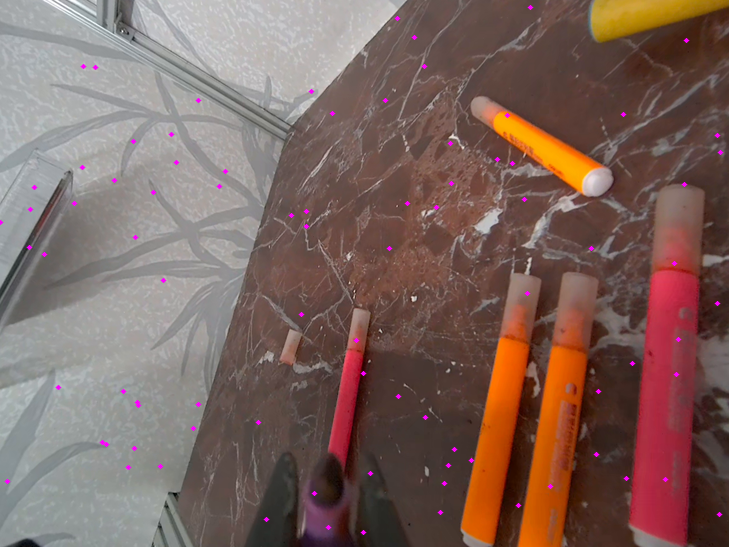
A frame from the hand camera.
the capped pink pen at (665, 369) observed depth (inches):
6.3
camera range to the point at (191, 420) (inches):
27.1
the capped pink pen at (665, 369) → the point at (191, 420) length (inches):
28.5
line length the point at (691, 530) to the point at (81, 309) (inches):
29.6
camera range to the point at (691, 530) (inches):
6.0
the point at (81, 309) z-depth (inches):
23.6
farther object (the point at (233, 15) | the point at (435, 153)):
point at (233, 15)
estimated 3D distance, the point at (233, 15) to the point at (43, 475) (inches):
30.5
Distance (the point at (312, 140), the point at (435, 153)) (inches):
14.2
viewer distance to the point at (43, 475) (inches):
21.6
